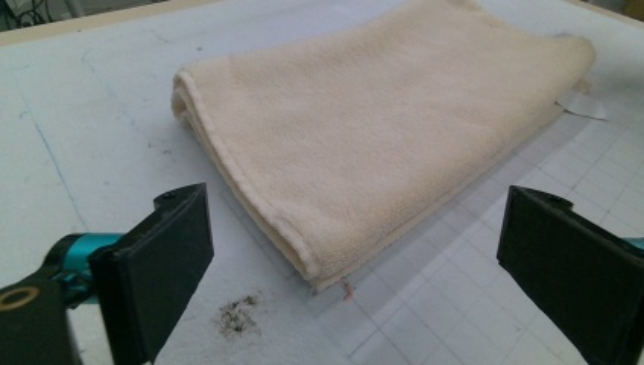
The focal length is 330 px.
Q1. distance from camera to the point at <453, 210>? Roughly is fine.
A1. roughly 0.21 meters

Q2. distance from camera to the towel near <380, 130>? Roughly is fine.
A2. roughly 0.22 meters

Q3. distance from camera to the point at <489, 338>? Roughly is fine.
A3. roughly 0.16 meters

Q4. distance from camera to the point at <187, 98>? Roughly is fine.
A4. roughly 0.20 meters

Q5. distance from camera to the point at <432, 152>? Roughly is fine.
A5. roughly 0.20 meters

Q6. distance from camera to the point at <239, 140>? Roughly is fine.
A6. roughly 0.20 meters

